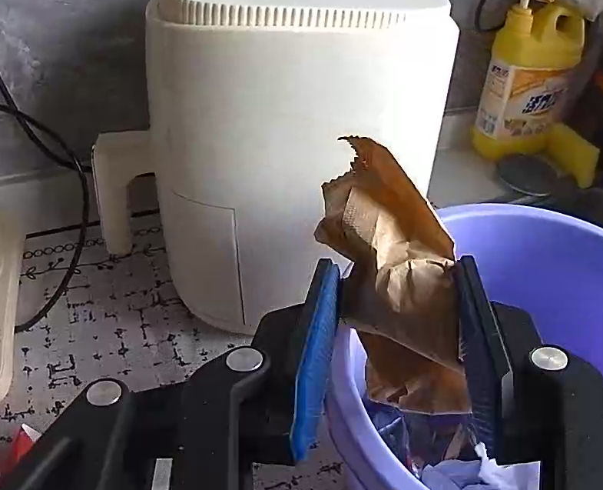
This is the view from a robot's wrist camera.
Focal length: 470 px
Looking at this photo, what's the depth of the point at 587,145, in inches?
21.1 in
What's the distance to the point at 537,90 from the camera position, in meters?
0.522 m
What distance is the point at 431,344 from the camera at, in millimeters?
117 mm
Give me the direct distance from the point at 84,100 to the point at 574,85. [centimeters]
64.3 cm
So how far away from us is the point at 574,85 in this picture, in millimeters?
578 mm
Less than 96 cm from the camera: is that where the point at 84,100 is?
yes
